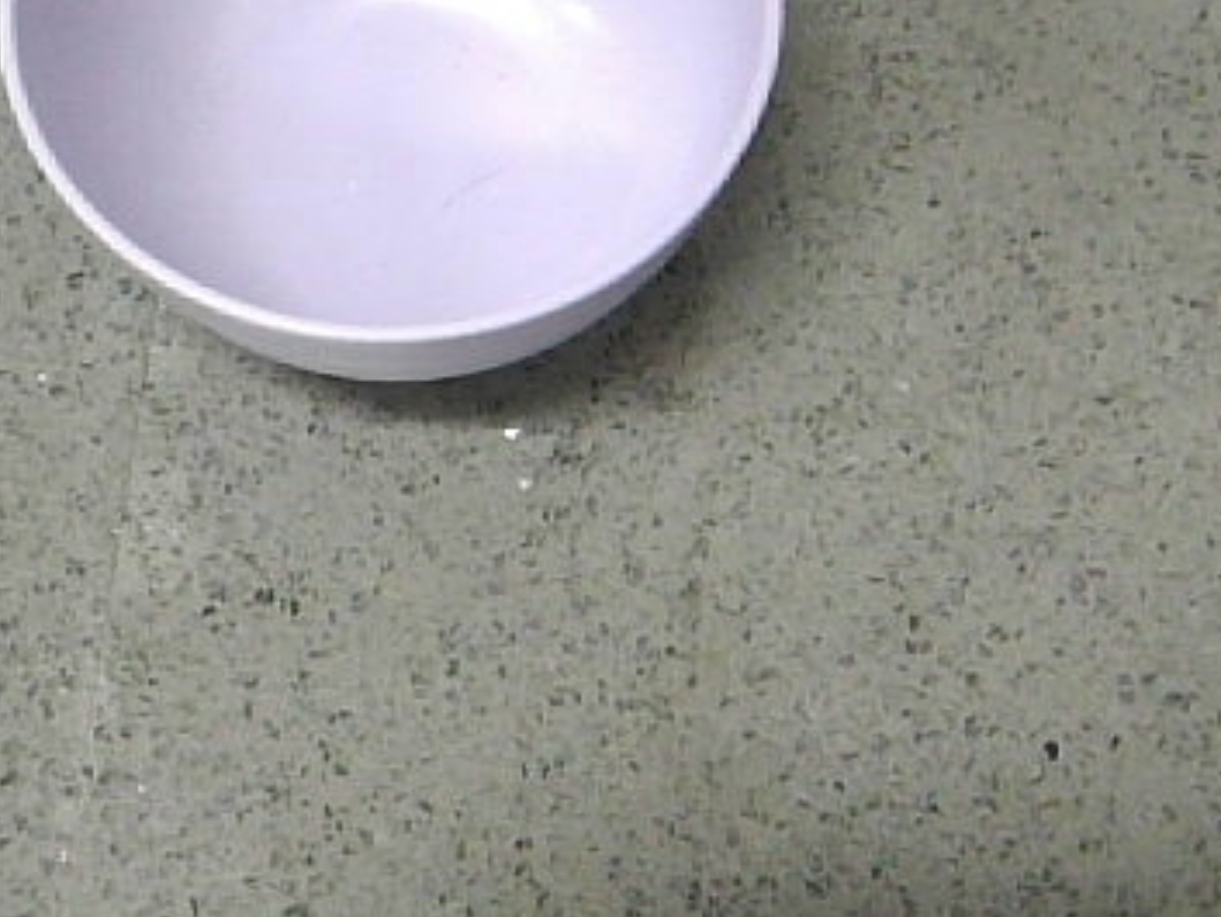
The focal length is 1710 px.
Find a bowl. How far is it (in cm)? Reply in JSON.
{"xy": [399, 105], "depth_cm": 34.3}
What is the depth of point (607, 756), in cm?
30.8
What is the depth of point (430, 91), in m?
0.34
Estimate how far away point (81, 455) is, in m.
0.33
